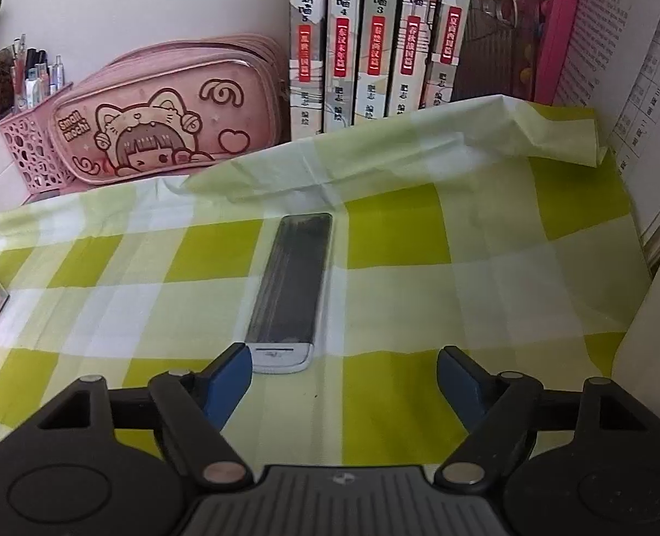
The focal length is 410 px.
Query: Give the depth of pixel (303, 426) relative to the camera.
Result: 15.5 cm
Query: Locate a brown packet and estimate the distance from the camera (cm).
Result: not in frame
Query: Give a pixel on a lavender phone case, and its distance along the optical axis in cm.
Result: no lavender phone case in this image
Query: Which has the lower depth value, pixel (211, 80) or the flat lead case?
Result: the flat lead case
